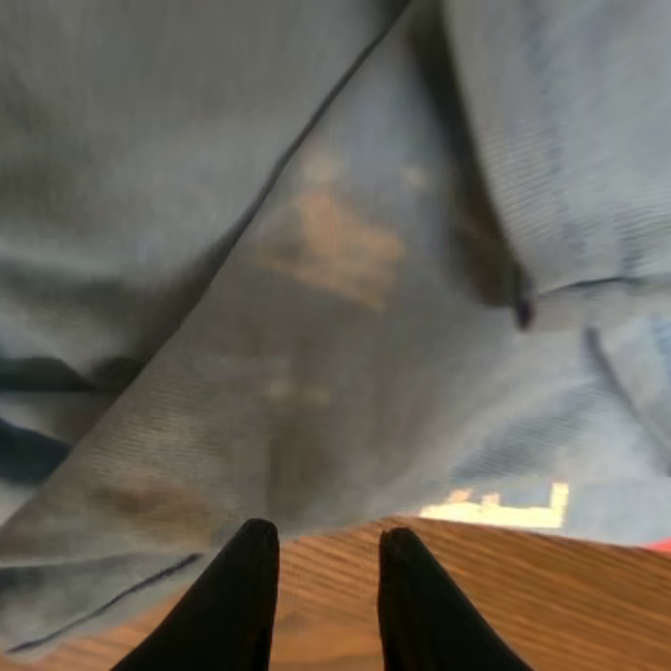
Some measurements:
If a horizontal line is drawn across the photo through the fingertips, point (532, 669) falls below it.
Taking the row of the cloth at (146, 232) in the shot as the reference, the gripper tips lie below it.
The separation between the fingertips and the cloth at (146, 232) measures 6.2cm.
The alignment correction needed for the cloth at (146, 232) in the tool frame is 3.2cm to the left and 4.2cm up.
